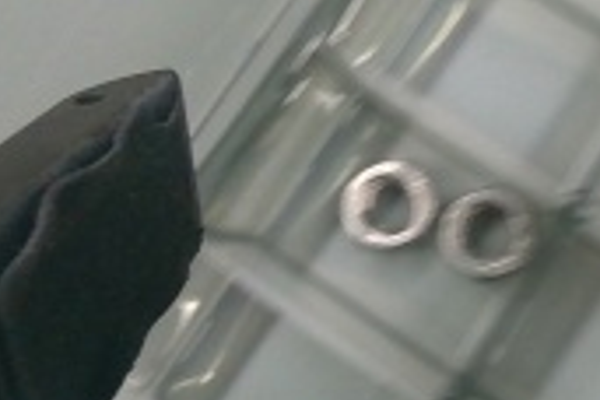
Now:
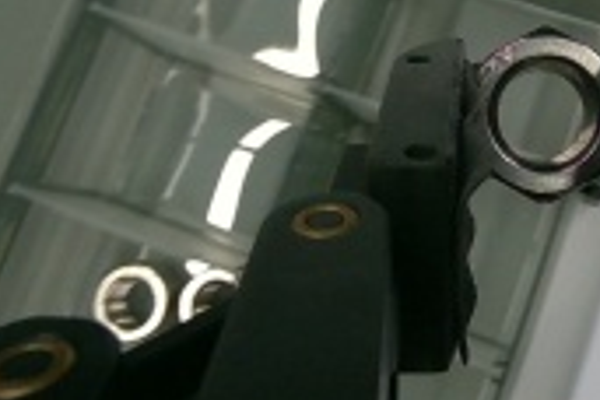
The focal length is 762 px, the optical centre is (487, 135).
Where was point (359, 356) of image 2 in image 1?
on the gripper
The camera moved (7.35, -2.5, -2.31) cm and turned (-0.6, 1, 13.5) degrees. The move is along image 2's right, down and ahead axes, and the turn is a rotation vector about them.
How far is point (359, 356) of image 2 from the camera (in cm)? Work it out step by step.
Match in image 1: it moves with the camera, so can't triangulate
Estimated depth: about 5.8 cm
